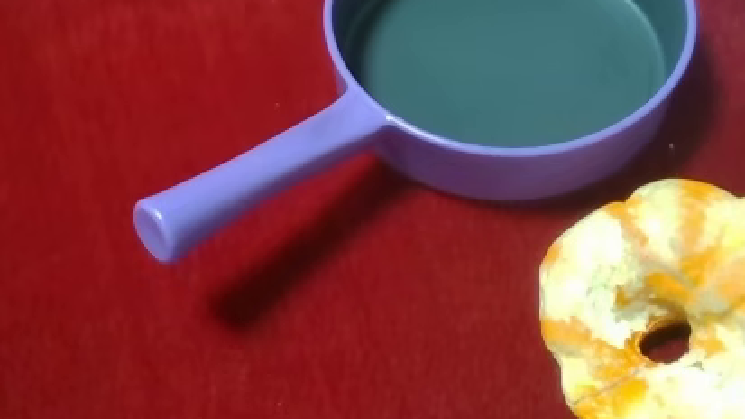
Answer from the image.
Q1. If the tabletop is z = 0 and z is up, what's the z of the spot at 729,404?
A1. 1.2 inches

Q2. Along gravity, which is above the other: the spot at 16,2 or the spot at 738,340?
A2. the spot at 738,340

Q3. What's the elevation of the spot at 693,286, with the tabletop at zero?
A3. 1.3 inches

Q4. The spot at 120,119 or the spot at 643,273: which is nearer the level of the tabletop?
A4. the spot at 120,119

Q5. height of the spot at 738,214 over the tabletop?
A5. 1.7 inches

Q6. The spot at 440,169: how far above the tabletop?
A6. 0.8 inches

